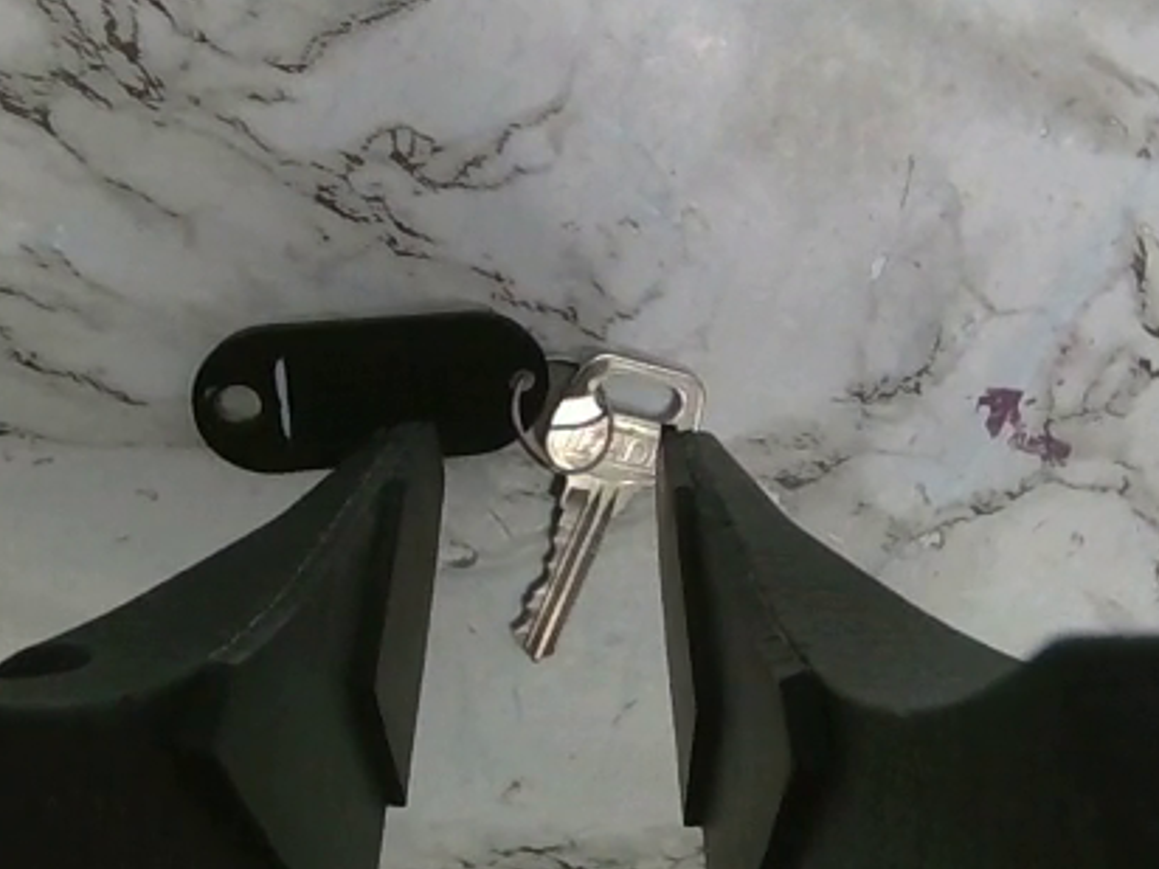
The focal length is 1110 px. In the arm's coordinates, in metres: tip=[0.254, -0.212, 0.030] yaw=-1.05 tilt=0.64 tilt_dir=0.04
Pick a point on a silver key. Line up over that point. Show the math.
Silver key: pixel (603, 442)
Going straight down, the gripper lands at: (521, 416)
Gap right in the image ≈ 0.013 m
Gap up in the image ≈ -0.007 m
Image right, in the arm's axes = (cos(yaw), sin(yaw)) = (cos(-1.05), sin(-1.05)) = (0.498, -0.867)
Image up, in the arm's axes = (-sin(yaw), cos(yaw)) = (0.867, 0.498)
Move = gap right × image right + gap up × image up = 0.013 × (0.498, -0.867) + (-0.007) × (0.867, 0.498) = (0.000, -0.015) m
New position = tip + move = (0.254, -0.212) + (0.000, -0.015) = (0.254, -0.227) m
Distance to move = √(0.000² + (-0.015)²) = 0.015 m
Lined up to begin with (within 0.02 m)? 0.015 < 0.02, so yes
